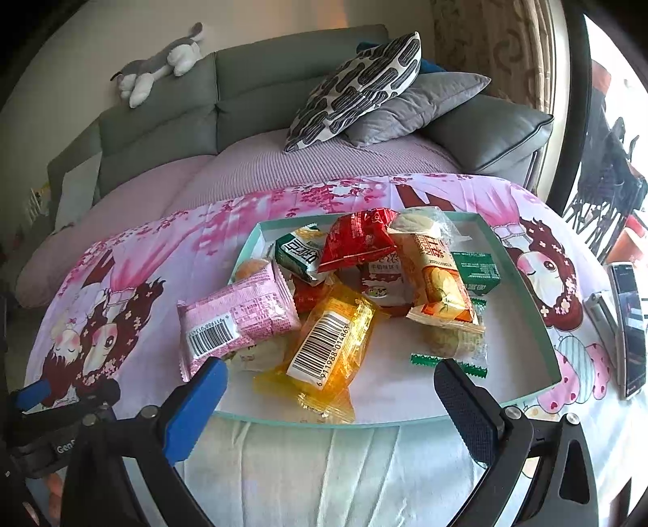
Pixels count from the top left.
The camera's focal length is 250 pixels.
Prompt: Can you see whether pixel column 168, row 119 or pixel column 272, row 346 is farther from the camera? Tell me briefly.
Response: That's pixel column 168, row 119.

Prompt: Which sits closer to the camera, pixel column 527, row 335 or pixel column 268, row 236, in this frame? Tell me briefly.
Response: Closer: pixel column 527, row 335

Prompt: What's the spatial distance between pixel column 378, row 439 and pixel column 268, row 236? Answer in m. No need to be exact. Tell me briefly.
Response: It comes to 0.26 m.

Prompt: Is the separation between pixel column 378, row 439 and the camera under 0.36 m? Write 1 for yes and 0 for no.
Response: 1

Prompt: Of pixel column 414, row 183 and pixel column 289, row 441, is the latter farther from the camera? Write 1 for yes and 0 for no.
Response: 0

